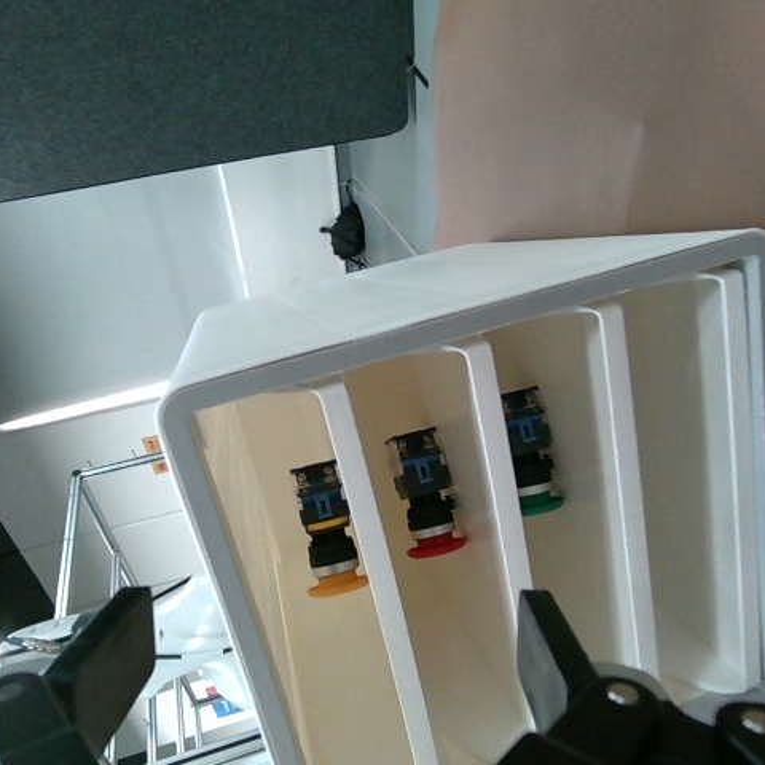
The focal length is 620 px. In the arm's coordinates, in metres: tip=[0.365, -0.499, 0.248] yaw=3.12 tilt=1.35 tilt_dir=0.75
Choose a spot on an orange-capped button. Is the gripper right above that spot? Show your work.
Orange-capped button: pixel (325, 539)
Spot straight below the gripper: right of the picture
Error right in the picture ≈ -0.113 m
Error up in the picture ≈ -0.164 m
Picture right, in the arm's axes = (cos(yaw), sin(yaw)) = (cos(3.12), sin(3.12)) = (-1.000, 0.022)
Picture up, in the arm's axes = (-sin(yaw), cos(yaw)) = (-0.022, -1.000)
Move = error right × picture right + error up × picture up = -0.113 × (-1.000, 0.022) + (-0.164) × (-0.022, -1.000) = (0.117, 0.162) m
Goal = tip + move = (0.365, -0.499) + (0.117, 0.162) = (0.482, -0.337) m
Distance to move = √(0.117² + 0.162²) = 0.200 m
Lined up (within 0.02 m)? 0.200 ≥ 0.02, so no
